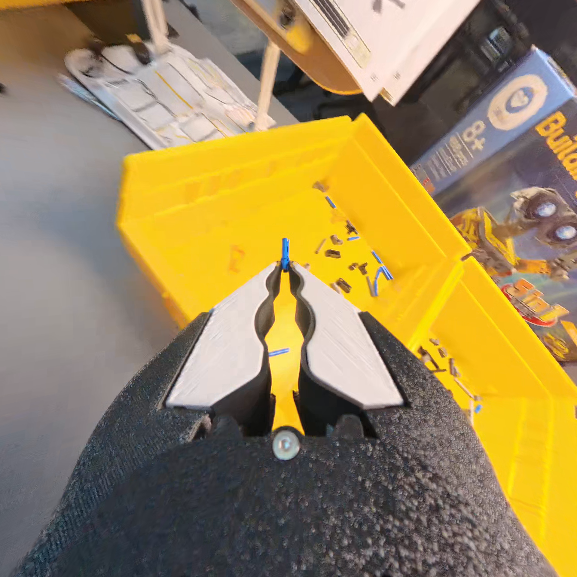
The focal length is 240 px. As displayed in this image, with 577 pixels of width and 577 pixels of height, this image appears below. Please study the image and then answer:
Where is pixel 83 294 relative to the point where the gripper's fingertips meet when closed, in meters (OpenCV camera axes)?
(-0.165, 0.019, 0.042)

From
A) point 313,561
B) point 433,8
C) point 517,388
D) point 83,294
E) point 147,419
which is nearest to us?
point 313,561

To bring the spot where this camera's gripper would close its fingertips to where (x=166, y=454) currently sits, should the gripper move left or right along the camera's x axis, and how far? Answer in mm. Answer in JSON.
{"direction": "left", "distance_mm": 25}

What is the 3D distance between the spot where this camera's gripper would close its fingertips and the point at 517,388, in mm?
369

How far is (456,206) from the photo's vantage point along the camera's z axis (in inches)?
12.63

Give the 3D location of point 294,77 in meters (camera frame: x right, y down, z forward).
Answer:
(0.038, -1.423, 1.636)

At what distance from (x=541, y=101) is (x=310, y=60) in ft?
0.79

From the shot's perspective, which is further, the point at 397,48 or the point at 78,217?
the point at 78,217

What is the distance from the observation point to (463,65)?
2.96m

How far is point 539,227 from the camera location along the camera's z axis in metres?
0.26

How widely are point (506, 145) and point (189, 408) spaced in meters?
0.39

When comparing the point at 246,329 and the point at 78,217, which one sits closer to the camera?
the point at 246,329

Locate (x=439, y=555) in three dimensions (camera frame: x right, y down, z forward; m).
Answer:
(0.024, 0.042, 0.038)

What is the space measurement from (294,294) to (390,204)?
0.842ft

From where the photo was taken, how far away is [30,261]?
0.615 feet

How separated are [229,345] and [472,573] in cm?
6.9

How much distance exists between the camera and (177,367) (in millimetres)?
73

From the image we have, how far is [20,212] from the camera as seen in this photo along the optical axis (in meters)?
0.20

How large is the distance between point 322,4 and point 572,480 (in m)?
0.43

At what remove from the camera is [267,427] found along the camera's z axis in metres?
0.20

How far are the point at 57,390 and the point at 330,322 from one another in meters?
0.20

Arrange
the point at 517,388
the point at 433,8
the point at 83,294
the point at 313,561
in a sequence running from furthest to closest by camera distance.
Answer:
the point at 517,388
the point at 83,294
the point at 433,8
the point at 313,561

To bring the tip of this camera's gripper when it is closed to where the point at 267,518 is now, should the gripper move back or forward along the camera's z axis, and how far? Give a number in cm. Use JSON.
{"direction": "back", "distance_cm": 11.1}

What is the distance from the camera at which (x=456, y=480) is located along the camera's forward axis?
0.05 meters

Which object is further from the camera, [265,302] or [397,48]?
[397,48]

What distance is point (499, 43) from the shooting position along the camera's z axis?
8.074 feet

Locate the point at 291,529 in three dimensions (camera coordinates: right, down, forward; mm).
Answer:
(0, 40, 41)
